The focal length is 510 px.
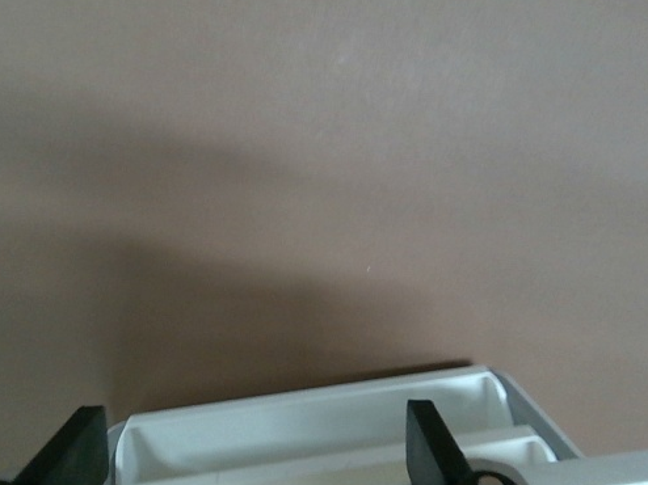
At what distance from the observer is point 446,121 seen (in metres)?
0.32

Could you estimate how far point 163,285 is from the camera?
32.6cm

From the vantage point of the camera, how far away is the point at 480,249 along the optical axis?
35.1 cm

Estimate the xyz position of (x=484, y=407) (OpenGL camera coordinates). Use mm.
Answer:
(107, -111, -353)

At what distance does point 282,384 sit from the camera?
0.36 m

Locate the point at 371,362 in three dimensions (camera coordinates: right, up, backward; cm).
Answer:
(3.3, -8.4, -36.3)

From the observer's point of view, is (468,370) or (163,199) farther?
(468,370)

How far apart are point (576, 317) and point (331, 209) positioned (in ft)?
0.65

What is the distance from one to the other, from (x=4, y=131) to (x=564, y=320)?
1.283 ft

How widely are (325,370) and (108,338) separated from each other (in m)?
0.15

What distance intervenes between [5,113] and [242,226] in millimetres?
155

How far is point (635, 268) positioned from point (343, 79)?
0.25 metres

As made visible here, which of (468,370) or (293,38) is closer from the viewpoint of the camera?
(293,38)

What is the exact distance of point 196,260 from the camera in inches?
12.79

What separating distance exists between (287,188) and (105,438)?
0.20 metres

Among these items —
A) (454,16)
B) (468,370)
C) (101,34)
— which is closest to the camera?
(101,34)

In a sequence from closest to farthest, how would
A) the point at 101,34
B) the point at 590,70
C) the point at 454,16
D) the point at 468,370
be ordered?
the point at 101,34 < the point at 454,16 < the point at 590,70 < the point at 468,370

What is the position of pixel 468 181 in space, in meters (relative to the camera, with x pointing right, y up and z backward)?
(0.094, 0.040, -0.336)

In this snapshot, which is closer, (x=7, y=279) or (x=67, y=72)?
(x=67, y=72)

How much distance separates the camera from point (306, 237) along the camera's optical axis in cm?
33.1

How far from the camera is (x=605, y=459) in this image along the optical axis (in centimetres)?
19.8

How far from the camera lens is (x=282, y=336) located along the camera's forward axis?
0.35 m

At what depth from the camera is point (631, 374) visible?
15.59 inches
